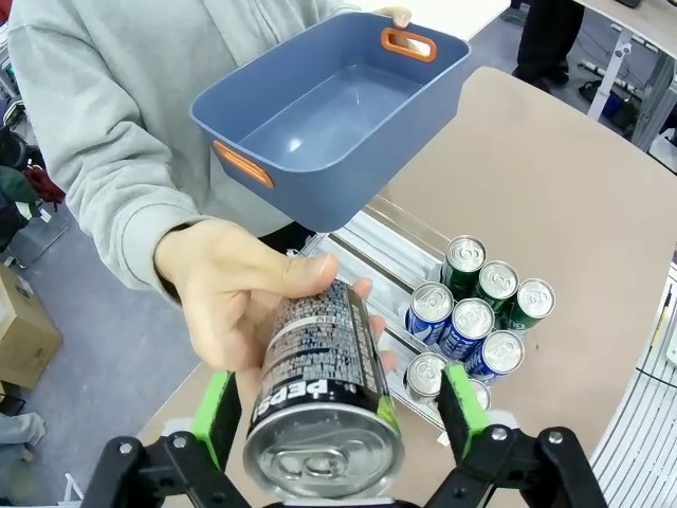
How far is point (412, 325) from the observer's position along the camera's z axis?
0.490 meters

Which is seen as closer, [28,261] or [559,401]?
[559,401]

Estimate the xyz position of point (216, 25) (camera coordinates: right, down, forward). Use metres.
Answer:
(-0.146, -0.270, 0.373)

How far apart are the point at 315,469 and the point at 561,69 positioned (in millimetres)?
2708

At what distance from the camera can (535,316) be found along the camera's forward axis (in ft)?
1.364

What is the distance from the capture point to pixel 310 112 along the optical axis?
45.7cm

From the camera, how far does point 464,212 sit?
0.649m

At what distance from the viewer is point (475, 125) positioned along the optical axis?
73.8 cm

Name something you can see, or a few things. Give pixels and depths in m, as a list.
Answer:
- black Pepsi can (323, 397): 0.101 m

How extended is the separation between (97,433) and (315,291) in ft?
5.933

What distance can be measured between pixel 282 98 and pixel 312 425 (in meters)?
0.429

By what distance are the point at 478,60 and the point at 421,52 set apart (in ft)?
7.034

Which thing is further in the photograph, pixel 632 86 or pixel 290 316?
pixel 632 86

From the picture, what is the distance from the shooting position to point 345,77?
0.487 m

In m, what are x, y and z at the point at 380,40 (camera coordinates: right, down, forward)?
(0.052, -0.288, 0.452)

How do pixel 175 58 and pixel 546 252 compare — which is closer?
pixel 175 58

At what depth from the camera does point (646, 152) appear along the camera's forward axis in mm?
1410

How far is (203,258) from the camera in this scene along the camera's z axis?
0.205 meters
